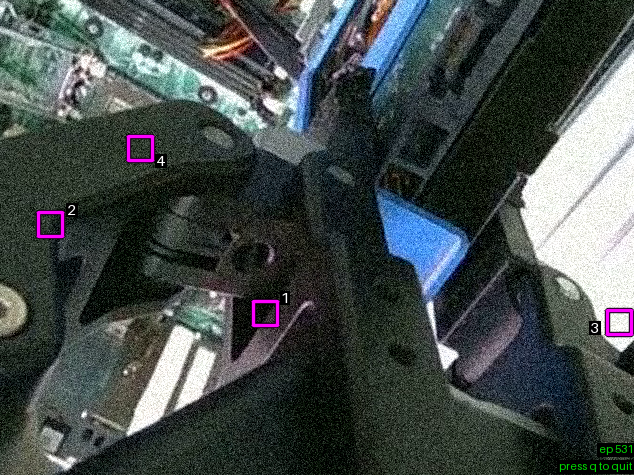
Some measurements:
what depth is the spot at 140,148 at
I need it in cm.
9.8 centimeters.
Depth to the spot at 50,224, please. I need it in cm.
8.0 centimeters.
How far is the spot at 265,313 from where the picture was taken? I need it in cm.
11.5 centimeters.
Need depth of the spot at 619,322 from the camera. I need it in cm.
51.9 centimeters.
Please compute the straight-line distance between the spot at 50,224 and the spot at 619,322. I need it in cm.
50.4 centimeters.
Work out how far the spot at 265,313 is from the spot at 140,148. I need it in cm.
3.2 centimeters.
